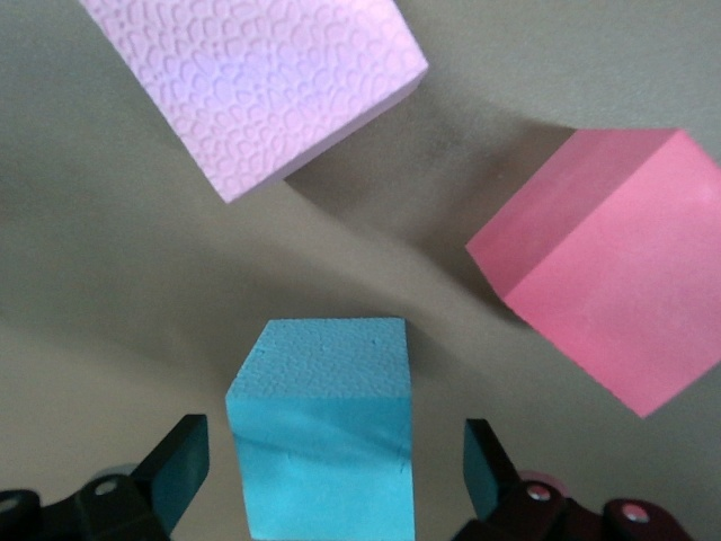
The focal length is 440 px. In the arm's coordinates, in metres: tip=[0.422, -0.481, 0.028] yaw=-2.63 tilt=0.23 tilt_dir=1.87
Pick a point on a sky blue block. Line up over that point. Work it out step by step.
Sky blue block: pixel (321, 422)
Spot straight below the gripper: (336, 440)
Error right in the picture ≈ -0.002 m
Error up in the picture ≈ 0.025 m
Picture right, in the arm's axes = (cos(yaw), sin(yaw)) = (cos(-2.63), sin(-2.63)) = (-0.872, -0.490)
Picture up, in the arm's axes = (-sin(yaw), cos(yaw)) = (0.490, -0.872)
Move = error right · picture right + error up · picture up = -0.002 · (-0.872, -0.490) + 0.025 · (0.490, -0.872) = (0.014, -0.021) m
Goal = tip + move = (0.422, -0.481) + (0.014, -0.021) = (0.436, -0.502) m
Distance to move = √(0.014² + (-0.021)²) = 0.025 m
Lined up to begin with (within 0.02 m)? 0.025 ≥ 0.02, so no
